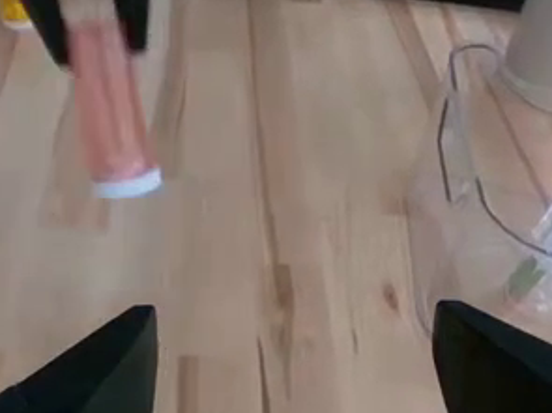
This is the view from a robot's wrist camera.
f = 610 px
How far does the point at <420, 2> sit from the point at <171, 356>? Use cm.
roughly 47.2 cm
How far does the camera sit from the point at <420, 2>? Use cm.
roughly 63.5 cm
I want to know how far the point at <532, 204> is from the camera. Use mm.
roughly 457 mm
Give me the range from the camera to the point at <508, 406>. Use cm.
roughly 8.3 cm
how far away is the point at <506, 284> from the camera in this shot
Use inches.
roughly 15.2 in
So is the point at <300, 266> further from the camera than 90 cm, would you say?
nope
